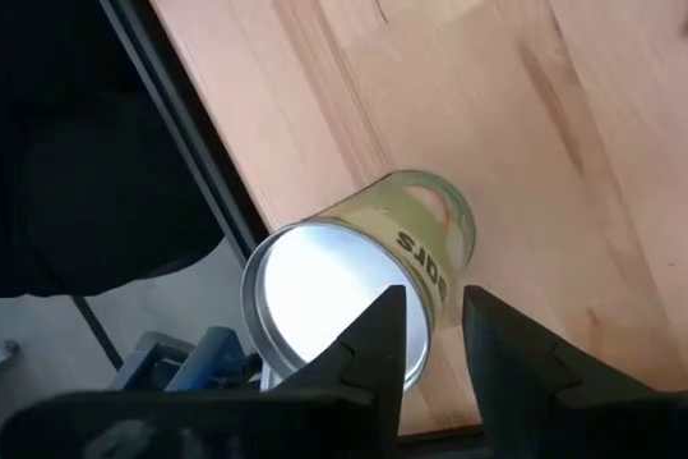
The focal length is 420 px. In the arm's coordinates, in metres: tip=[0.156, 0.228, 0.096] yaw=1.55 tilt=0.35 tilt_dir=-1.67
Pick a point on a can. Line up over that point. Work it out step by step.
Can: pixel (400, 216)
Where the gripper would land: (497, 199)
Error right in the picture ≈ -0.024 m
Error up in the picture ≈ 0.009 m, after correcting for the viewing angle (in raw pixels, the point is below the landing spot)
Picture right, in the arm's axes = (cos(yaw), sin(yaw)) = (cos(1.55), sin(1.55)) = (0.021, 1.000)
Picture up, in the arm's axes = (-sin(yaw), cos(yaw)) = (-1.000, 0.021)
Move = error right * picture right + error up * picture up = -0.024 * (0.021, 1.000) + 0.009 * (-1.000, 0.021) = (-0.010, -0.024) m
Goal = tip + move = (0.156, 0.228) + (-0.010, -0.024) = (0.146, 0.204) m
Length of the move = sqrt((-0.010)^2 + (-0.024)^2) = 0.026 m
Lined up before the move (within 0.02 m)? 0.026 >= 0.02, so no
